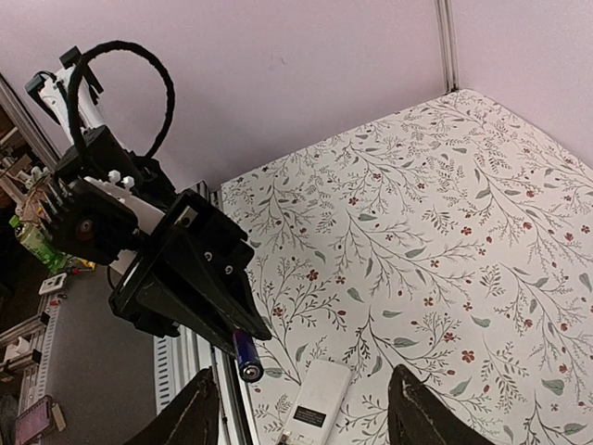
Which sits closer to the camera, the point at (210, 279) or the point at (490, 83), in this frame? The point at (210, 279)
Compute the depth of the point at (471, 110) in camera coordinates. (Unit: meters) 0.644 m
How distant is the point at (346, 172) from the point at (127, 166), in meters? 0.462 m
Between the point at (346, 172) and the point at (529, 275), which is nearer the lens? The point at (529, 275)
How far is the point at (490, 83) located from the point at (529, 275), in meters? 0.517 m
